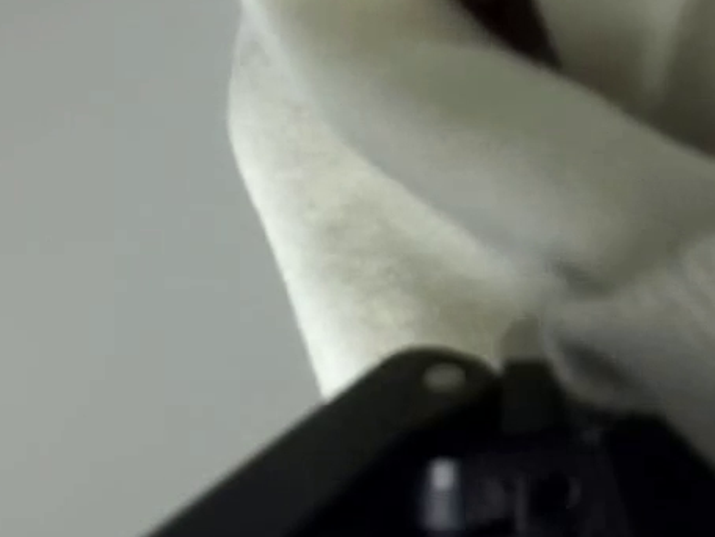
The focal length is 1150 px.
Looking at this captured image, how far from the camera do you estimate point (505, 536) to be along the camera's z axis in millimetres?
121

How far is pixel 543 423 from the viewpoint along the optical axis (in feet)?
0.388

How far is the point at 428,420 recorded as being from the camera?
115 mm

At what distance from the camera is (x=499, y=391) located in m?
0.123

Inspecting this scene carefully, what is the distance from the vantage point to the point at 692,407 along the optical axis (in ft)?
0.355
